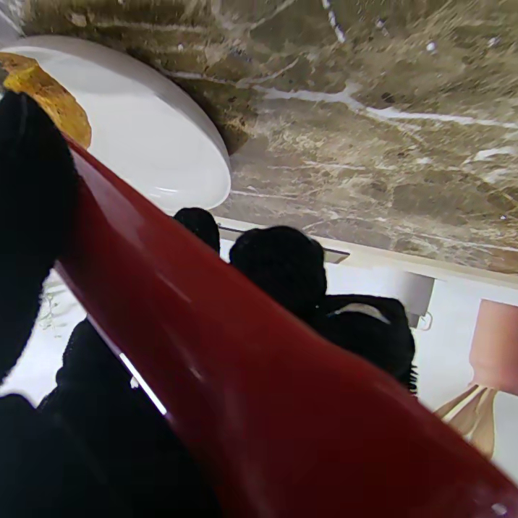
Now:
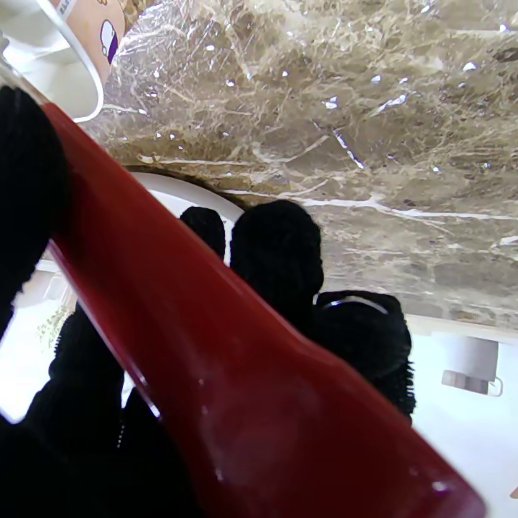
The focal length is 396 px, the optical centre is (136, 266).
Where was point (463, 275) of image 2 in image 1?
[423, 198]
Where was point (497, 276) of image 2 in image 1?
[458, 201]
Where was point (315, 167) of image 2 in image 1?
[286, 38]
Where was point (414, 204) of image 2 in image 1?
[393, 100]
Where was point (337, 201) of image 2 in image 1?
[305, 93]
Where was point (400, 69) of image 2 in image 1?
out of view
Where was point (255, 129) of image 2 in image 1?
out of view
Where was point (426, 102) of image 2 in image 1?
out of view
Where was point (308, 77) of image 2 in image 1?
out of view
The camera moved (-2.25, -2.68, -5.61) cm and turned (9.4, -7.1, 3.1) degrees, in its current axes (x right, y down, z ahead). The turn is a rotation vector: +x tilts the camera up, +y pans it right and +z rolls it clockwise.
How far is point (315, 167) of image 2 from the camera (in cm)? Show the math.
Match in image 1: (286, 38)
Lens distortion: small
Corrected for the turn = (286, 38) rotated by (-9.4, 7.1, -3.1) degrees = (320, 100)
Disparity in y = 100 − 167 = -67 px
Pixels from centre = 100 − 266 = -166 px
Depth = (focal length × move down − pixels from centre × move ahead) / disparity = (396 × (-2.68) − (-166) × (-5.61)) / (-67) = (-1061.28 − 931.26) / (-67) = -1992.54 / (-67) = 29.7 cm
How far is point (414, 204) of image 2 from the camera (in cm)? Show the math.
Match in image 1: (393, 100)
Lens distortion: small
Corrected for the turn = (393, 100) rotated by (-9.4, 7.1, -3.1) degrees = (443, 146)
Disparity in y = 146 − 204 = -58 px
Pixels from centre = 146 − 266 = -120 px
Depth = (focal length × move down − pixels from centre × move ahead) / disparity = (396 × (-2.68) − (-120) × (-5.61)) / (-58) = (-1061.28 − 673.2) / (-58) = -1734.48 / (-58) = 29.9 cm
